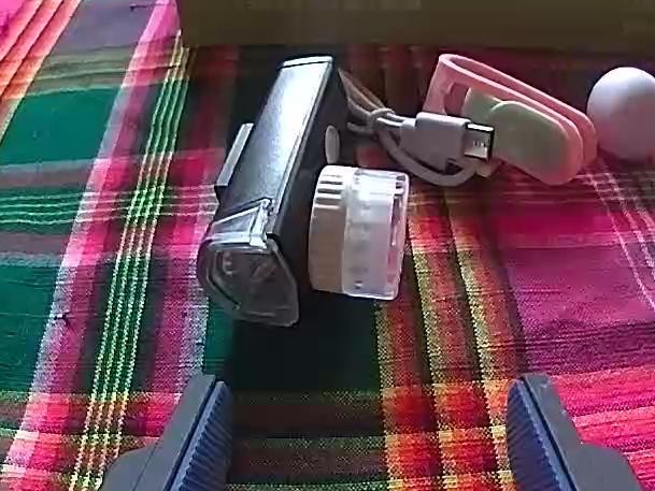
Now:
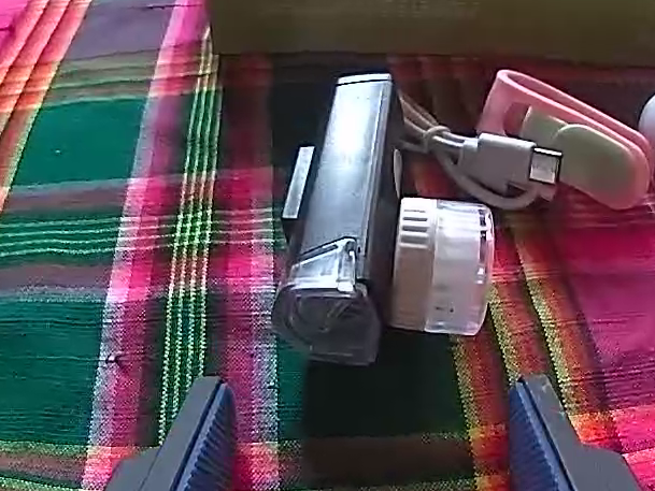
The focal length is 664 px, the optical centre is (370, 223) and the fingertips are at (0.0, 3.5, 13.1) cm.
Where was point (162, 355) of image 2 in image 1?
[105, 313]
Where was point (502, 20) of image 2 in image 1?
[476, 15]
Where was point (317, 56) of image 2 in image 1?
[287, 48]
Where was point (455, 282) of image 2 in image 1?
[369, 243]
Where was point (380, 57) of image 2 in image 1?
[342, 47]
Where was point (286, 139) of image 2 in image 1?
[238, 120]
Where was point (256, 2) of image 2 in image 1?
out of view
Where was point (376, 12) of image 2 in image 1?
[338, 5]
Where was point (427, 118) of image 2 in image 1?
[373, 101]
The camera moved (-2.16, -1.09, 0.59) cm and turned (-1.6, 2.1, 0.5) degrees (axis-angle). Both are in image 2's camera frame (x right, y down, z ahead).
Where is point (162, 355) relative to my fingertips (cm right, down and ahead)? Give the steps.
Same point in image 1: (105, 313)
Lens distortion: too large to triangulate
Depth: about 13.6 cm
Right of the camera: about -4.5 cm
Down from the camera: about 2.8 cm
From the fingertips = (right, down, depth) - fingertips = (-4.5, 2.8, 13.6) - (0.0, 3.5, 13.1) = (-4.5, -0.7, 0.5) cm
Is that point where the fingertips would close? maybe
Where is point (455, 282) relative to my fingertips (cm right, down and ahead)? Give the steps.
Same point in image 1: (369, 243)
Lens distortion: small
Without the rotation = (369, 243) rotated by (1.6, -2.1, -0.5) degrees = (345, 225)
Disparity in x = 345 - 455 = -110 px
Pixels from centre = 345 - 370 = -25 px
Depth = (focal length * move right - pixels from centre * move ahead) / disparity = (664 * (-2.16) - (-25) * 0.59) / (-110) = (-1434.24 - (-14.75)) / (-110) = -1419.49 / (-110) = 12.9 cm
Right of the camera = (x - centre x) * depth / focal length = (455 - 370) * 12.9 / 664 = 1.7 cm
Down from the camera = (y - centre y) * depth / focal length = (282 - 223) * 12.9 / 664 = 1.1 cm
From the fingertips = (right, down, depth) - fingertips = (1.7, 1.1, 12.9) - (0.0, 3.5, 13.1) = (1.7, -2.4, -0.2) cm
Is that point where the fingertips would close? no
